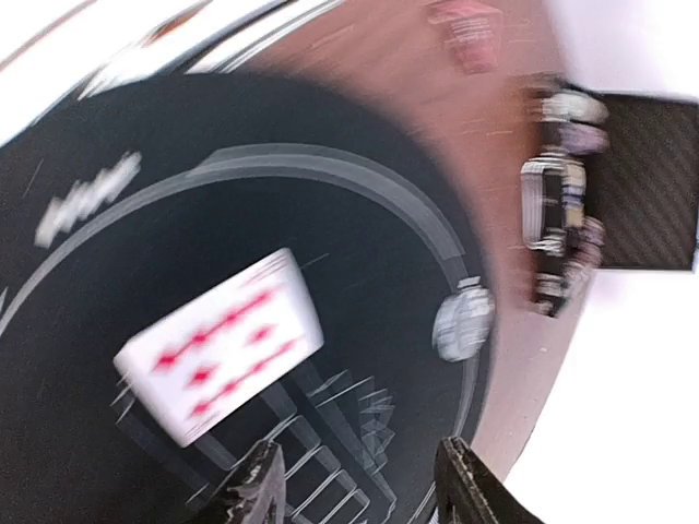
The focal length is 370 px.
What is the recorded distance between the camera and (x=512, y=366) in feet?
1.37

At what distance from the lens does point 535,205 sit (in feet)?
1.24

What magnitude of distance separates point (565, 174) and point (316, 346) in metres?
0.34

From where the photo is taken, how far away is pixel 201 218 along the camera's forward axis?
0.497ft

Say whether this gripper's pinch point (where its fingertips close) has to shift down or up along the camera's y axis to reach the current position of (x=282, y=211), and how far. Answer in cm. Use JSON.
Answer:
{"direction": "up", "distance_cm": 7.8}

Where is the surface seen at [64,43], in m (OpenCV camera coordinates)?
(-0.115, -0.085, 0.098)

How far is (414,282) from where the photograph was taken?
255 millimetres

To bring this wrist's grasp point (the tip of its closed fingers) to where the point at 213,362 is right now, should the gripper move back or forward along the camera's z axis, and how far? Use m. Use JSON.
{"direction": "forward", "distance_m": 0.070}

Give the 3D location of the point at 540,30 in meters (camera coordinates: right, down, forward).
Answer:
(0.254, -0.314, 0.397)

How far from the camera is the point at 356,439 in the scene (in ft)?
0.78

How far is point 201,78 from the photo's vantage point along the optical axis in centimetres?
14.0

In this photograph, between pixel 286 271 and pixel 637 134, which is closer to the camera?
pixel 286 271

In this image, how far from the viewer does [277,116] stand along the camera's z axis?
17.0cm

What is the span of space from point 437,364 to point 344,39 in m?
0.25

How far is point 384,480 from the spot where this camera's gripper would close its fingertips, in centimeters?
21.8

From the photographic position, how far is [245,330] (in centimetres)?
17.2

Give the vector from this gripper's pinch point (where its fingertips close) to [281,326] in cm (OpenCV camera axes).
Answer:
(-3.9, -2.0, 9.4)

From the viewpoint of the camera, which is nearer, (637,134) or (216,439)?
(216,439)

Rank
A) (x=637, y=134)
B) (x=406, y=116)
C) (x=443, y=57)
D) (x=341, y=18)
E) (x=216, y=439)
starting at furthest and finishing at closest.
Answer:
1. (x=637, y=134)
2. (x=443, y=57)
3. (x=406, y=116)
4. (x=341, y=18)
5. (x=216, y=439)

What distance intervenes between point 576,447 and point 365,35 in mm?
697

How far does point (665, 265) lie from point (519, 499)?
0.48 metres

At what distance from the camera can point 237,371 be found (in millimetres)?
171

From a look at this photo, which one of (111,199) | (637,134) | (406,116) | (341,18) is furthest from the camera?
(637,134)

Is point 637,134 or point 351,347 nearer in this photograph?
point 351,347

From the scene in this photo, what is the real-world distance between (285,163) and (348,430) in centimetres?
17.3

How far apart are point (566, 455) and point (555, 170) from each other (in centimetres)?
50.4

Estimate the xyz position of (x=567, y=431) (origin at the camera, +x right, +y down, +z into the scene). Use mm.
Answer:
(391, 318, 554)
